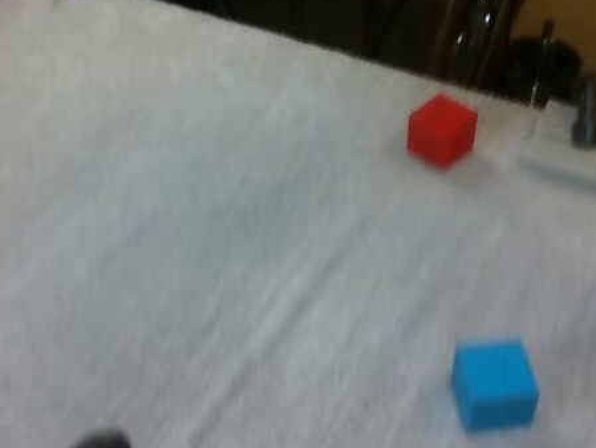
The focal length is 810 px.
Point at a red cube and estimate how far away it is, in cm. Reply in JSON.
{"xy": [441, 132], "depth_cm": 55.0}
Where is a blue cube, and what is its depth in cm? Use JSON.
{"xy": [494, 384], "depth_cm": 42.8}
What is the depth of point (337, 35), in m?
1.61
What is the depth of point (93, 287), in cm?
49.4
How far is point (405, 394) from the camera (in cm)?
46.0
